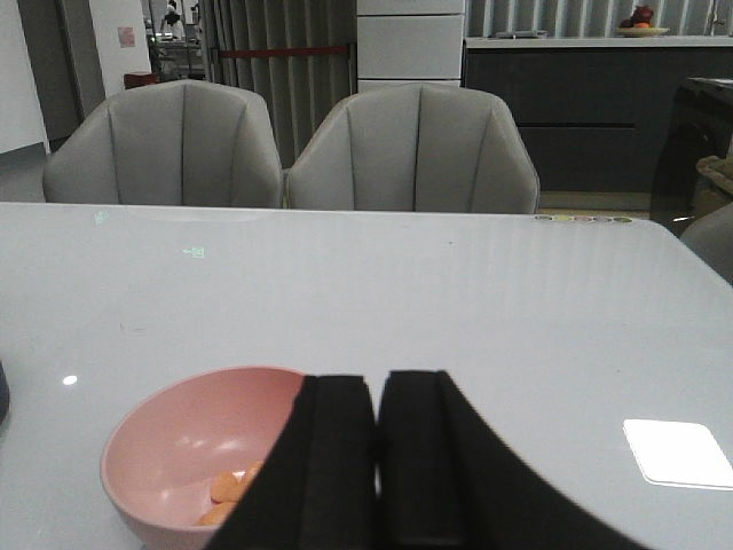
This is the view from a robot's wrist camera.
Q: Please tell me the depth of the surface at 190,83 as seen from the camera.
A: 122.9cm
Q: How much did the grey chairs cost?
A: I can't tell their price from a photo.
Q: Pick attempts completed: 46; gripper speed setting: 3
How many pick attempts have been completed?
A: 46 pick attempts.
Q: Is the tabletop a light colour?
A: Yes, the tabletop is white or very pale.
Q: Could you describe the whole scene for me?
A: A pale table fills most of the view, with a pink bowl holding some orange-brown pieces near the front and dark gripper fingers reaching in from the bottom edge. Padded grey chairs stand on the far side. Behind them are white drawers, a dark counter and some grey curtains.
